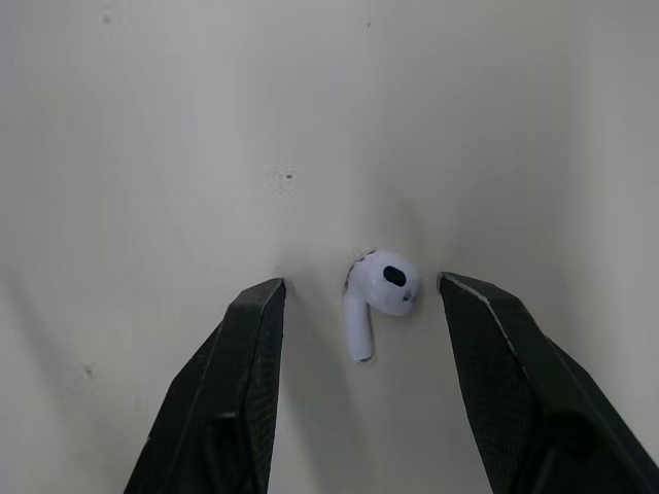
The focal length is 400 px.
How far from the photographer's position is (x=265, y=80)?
0.096 m

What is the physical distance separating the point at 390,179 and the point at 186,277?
0.193ft

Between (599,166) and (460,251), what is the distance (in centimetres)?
4.1

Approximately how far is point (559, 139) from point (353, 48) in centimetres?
5.5

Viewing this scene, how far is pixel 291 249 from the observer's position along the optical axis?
105mm

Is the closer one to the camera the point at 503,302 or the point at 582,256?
the point at 503,302

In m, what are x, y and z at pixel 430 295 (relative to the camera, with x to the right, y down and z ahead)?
(0.026, 0.013, 0.106)

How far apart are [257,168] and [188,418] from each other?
6.1 centimetres

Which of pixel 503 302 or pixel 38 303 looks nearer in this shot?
pixel 503 302

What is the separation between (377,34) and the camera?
0.308 feet

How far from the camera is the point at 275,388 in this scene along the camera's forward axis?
0.092 meters

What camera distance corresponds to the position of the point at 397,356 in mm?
109

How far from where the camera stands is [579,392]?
0.204ft

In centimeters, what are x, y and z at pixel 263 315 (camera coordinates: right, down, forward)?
(-1.4, 1.4, 8.1)

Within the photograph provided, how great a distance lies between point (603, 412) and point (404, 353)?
2.05 inches

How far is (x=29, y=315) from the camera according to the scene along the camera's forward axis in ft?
0.375

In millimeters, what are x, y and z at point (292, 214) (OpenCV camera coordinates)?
(-10, -8, 103)

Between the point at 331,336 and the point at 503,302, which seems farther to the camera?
the point at 331,336

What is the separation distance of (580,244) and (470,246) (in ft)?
0.096

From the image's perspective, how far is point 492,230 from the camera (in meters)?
0.103

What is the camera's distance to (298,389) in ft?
0.368
